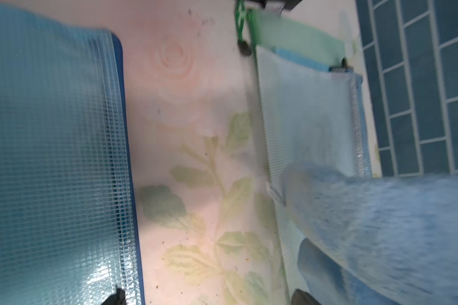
* **finger alignment to the pale bag at (306, 115):** 133 mm to the right; 42 mm up.
* **fingertips to the pale bag at (306, 115) along approach axis:** 218 mm.
